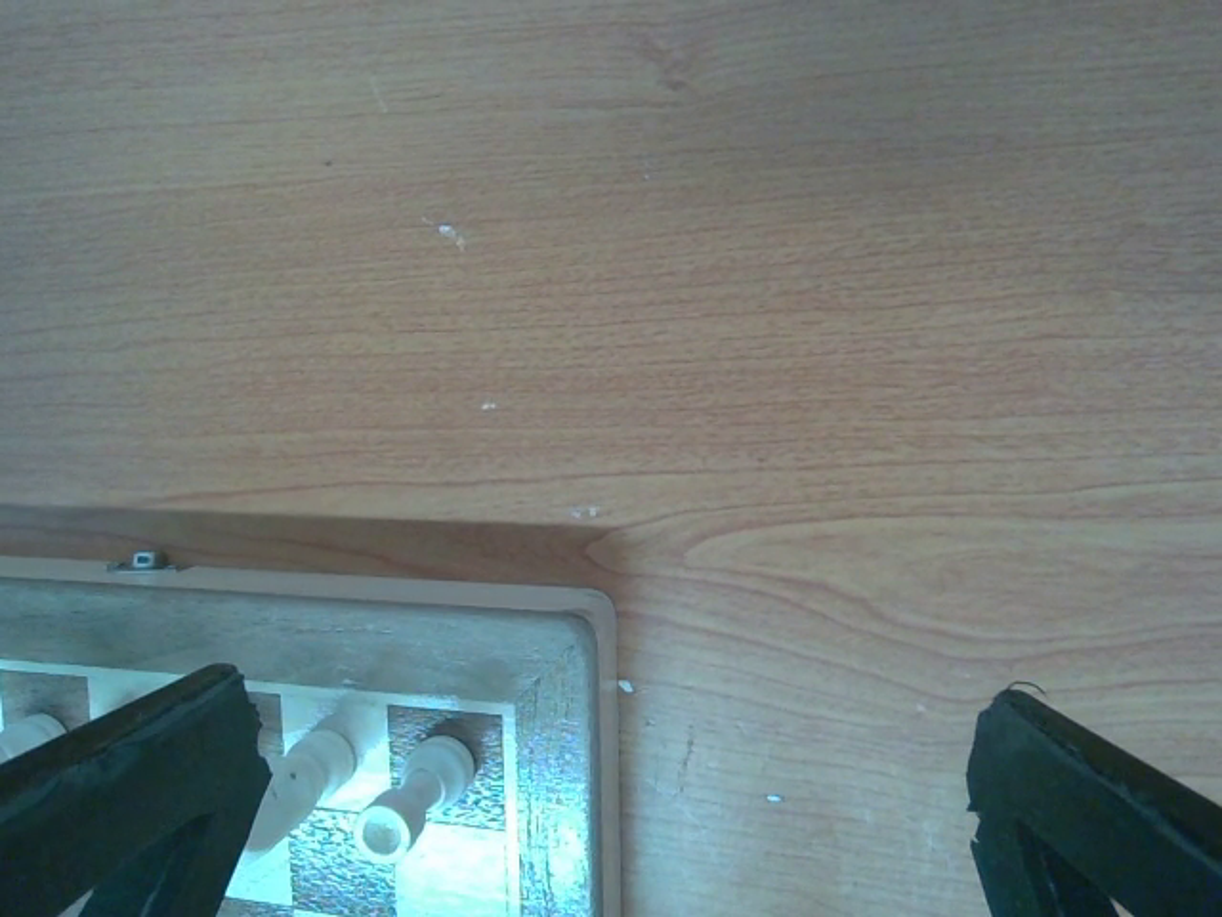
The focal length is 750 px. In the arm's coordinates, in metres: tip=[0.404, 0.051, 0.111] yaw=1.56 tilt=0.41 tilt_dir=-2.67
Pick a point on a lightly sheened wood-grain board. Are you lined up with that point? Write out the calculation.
Lightly sheened wood-grain board: pixel (787, 323)
Spot straight below the gripper: (700, 557)
Gap right in the picture ≈ 0.020 m
Gap up in the picture ≈ 0.059 m
Picture right, in the arm's axes = (cos(yaw), sin(yaw)) = (cos(1.56), sin(1.56)) = (0.011, 1.000)
Picture up, in the arm's axes = (-sin(yaw), cos(yaw)) = (-1.000, 0.011)
Move = gap right * picture right + gap up * picture up = 0.020 * (0.011, 1.000) + 0.059 * (-1.000, 0.011) = (-0.059, 0.021) m
Target = tip + move = (0.404, 0.051) + (-0.059, 0.021) = (0.345, 0.072) m
Distance to move = sqrt((-0.059)^2 + 0.021^2) = 0.063 m
Lined up (within 0.02 m)? 0.063 >= 0.02, so no
